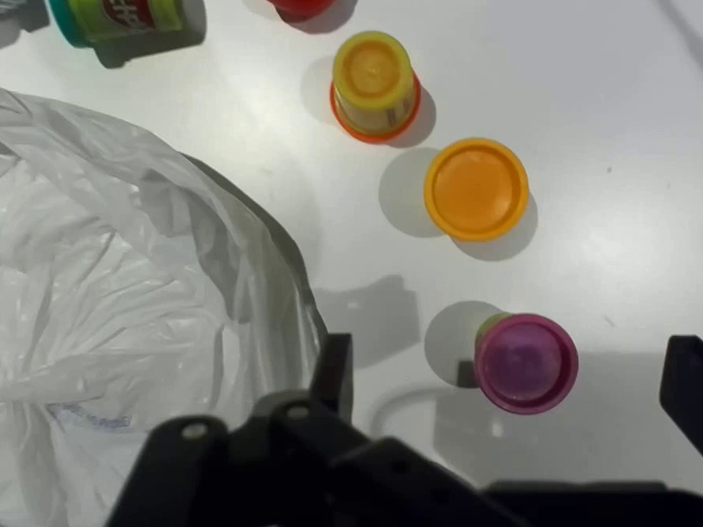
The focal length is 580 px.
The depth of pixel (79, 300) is 35 cm.
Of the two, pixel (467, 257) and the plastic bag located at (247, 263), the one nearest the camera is the plastic bag located at (247, 263).
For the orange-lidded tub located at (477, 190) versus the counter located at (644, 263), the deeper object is the counter.
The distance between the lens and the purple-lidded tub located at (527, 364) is 27 cm.
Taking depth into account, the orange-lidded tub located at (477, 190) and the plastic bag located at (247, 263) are 12 cm apart.
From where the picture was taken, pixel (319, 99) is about 34 cm away.
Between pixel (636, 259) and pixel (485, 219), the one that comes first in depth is pixel (485, 219).
